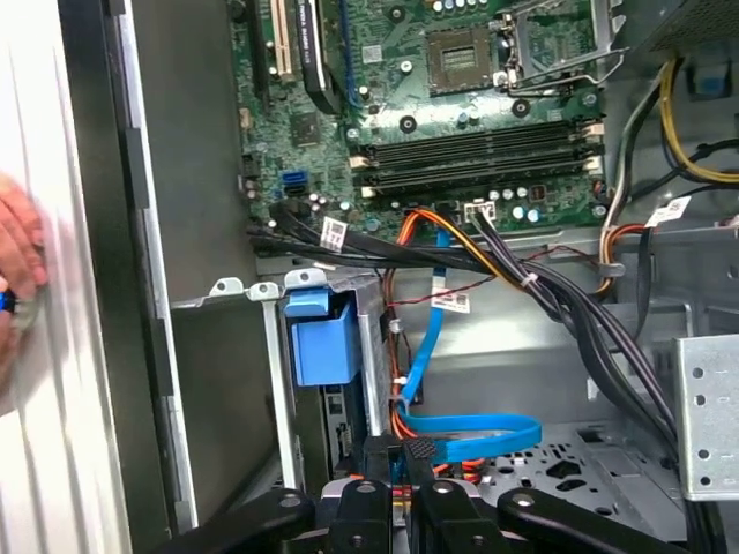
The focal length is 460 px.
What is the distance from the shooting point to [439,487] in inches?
4.54

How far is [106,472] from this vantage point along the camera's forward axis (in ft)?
1.259

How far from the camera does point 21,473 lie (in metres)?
0.397

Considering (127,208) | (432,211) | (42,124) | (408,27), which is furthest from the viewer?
(42,124)

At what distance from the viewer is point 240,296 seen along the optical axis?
0.627 ft

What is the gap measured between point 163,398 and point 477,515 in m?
0.136

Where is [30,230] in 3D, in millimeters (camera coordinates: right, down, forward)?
(-271, -42, 366)

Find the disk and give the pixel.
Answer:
(323, 341)

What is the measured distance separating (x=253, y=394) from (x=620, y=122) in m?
0.304

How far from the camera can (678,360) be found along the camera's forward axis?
0.164 metres

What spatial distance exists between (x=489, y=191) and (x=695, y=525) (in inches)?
8.08

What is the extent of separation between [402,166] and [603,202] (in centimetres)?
13.2

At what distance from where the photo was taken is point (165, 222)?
205 mm

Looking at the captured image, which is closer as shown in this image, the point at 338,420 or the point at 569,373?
the point at 338,420

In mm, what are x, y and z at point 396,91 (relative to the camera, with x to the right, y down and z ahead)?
(20, -130, 312)

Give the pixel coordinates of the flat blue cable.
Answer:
(486, 444)

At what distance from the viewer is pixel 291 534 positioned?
3.98 inches

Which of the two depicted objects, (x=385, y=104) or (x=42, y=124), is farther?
(x=42, y=124)

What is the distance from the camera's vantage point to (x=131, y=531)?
18.5 cm
